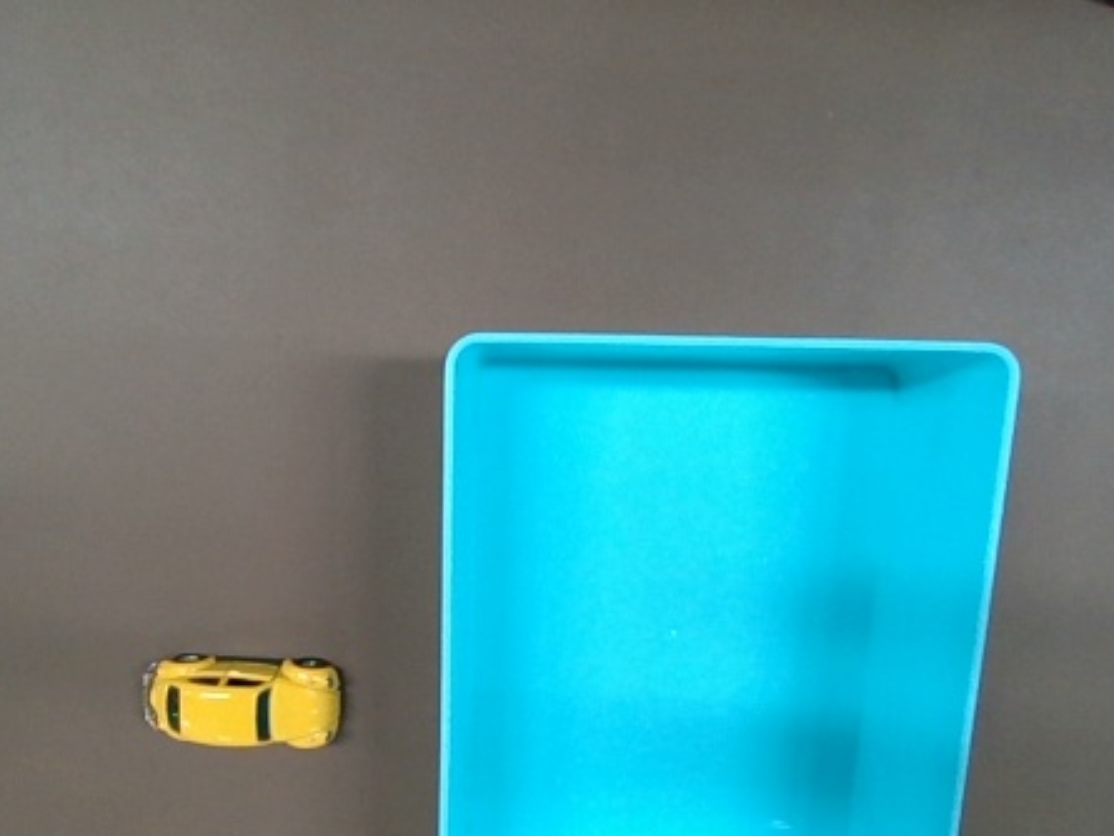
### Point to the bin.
(x=724, y=627)

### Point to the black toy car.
No black toy car in view

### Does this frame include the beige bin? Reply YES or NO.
NO

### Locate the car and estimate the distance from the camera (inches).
(x=244, y=702), 20.5 inches

